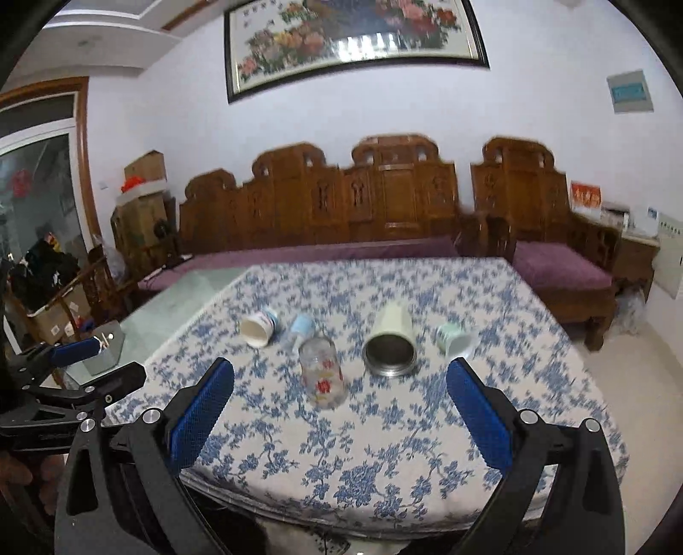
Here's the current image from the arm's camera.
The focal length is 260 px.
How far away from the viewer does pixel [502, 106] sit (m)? 1.094 metres.
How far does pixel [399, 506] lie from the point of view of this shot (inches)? 8.7 inches.
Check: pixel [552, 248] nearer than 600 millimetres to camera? No.
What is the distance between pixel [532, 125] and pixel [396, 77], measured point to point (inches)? 35.8 inches.
